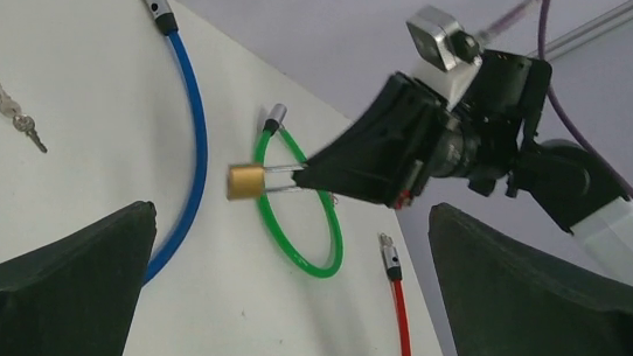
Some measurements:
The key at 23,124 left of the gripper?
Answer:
yes
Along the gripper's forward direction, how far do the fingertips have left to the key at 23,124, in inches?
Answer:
6.6 inches
